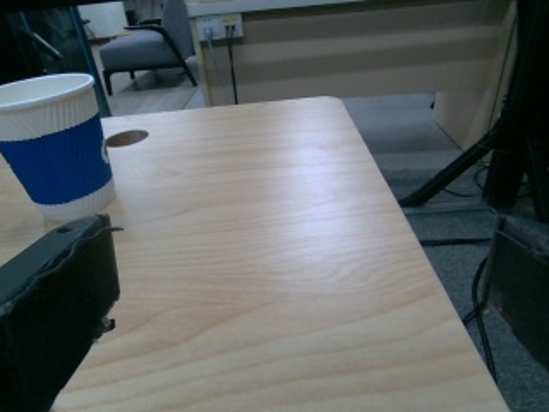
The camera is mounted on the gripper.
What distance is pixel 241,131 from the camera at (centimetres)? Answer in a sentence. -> Pixel 241,131 has a depth from the camera of 40.1 centimetres.
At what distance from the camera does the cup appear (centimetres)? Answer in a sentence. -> Relative to the camera, the cup sits at a depth of 23.8 centimetres.
